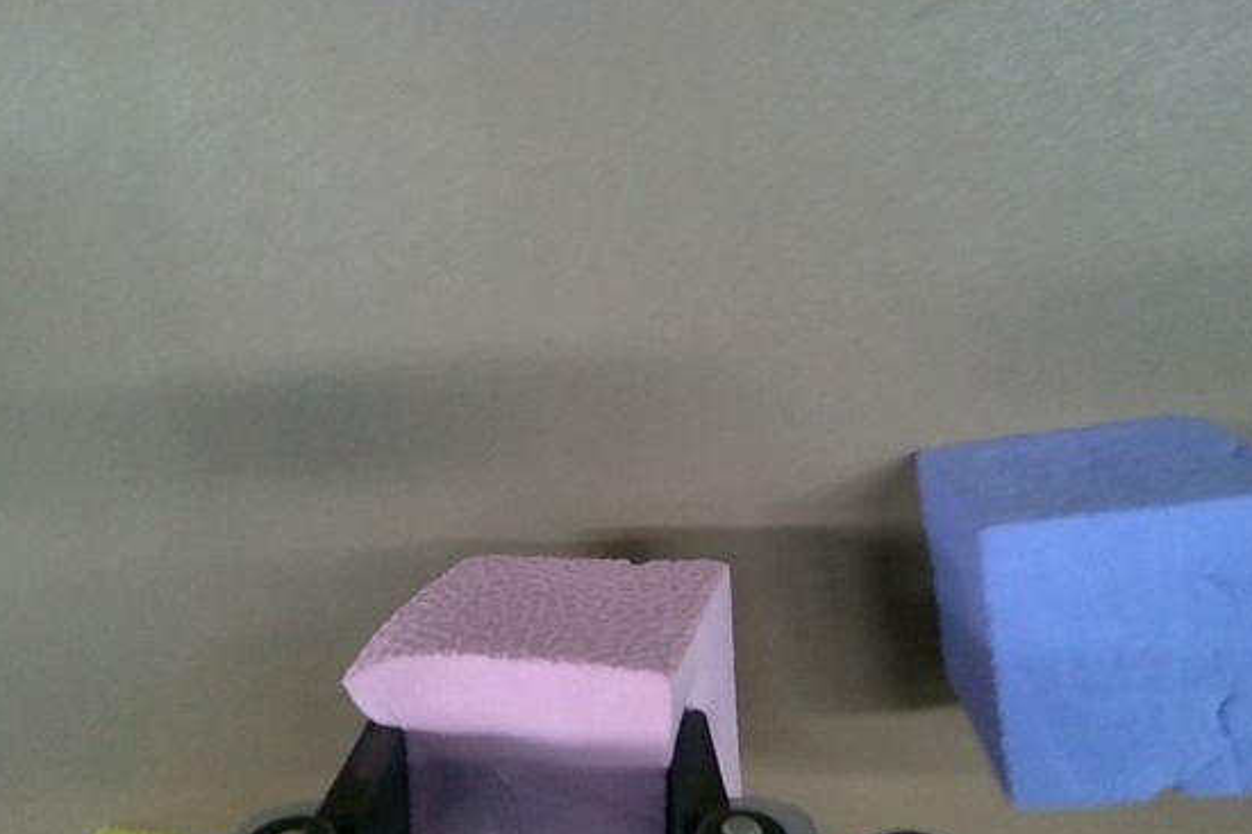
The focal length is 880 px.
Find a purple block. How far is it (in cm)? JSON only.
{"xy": [1128, 566], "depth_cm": 15.6}
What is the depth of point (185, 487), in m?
0.251
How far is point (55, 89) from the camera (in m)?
0.233
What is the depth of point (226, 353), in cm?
24.0
